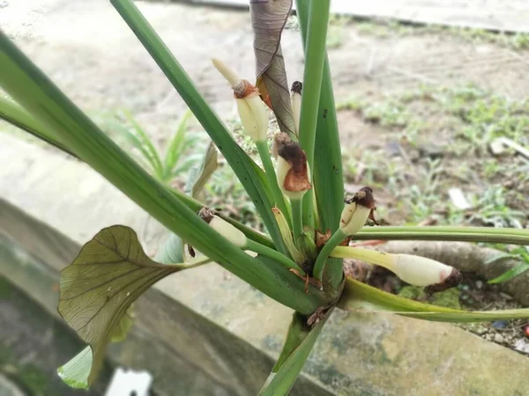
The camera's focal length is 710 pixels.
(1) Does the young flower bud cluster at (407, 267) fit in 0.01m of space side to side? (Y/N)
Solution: N
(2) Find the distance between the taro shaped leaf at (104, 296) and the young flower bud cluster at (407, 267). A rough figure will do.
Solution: About 0.31m, straight-line.
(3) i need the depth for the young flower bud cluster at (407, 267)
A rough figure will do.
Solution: Maybe 0.66m.
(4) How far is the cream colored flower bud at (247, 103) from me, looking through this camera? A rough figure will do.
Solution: The cream colored flower bud at (247, 103) sits about 0.69m away.
